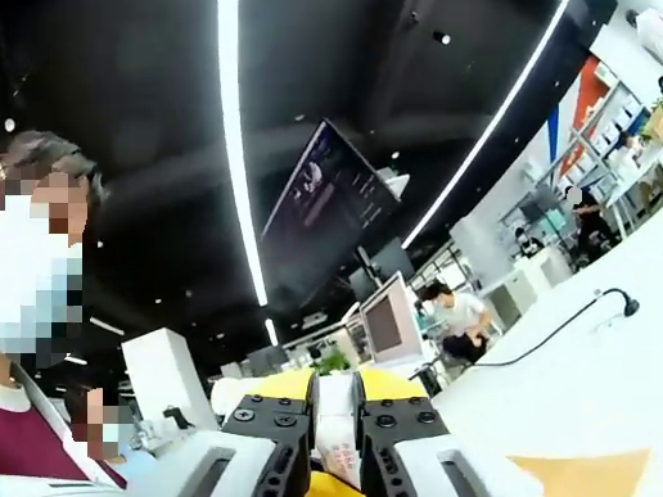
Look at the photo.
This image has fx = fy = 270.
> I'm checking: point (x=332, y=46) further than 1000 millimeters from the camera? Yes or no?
yes
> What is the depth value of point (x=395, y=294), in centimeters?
About 76.7 centimeters from the camera.
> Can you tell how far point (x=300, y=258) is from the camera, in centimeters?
98.7 centimeters or so.
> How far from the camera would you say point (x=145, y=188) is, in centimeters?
It's 230.5 centimeters away.
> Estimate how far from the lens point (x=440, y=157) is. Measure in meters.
Its depth is about 4.089 meters.
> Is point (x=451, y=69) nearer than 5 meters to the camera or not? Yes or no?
yes
